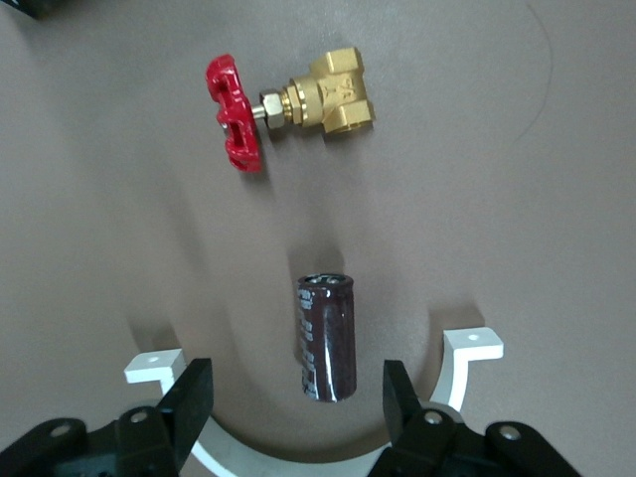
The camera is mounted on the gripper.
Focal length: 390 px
The capacitor at column 325, row 336 appears at a camera distance of nineteen centimetres.
From the lens, the valve at column 298, row 104 is about eighteen centimetres away.
As the crow flies, the valve at column 298, row 104 to the capacitor at column 325, row 336 is eleven centimetres.
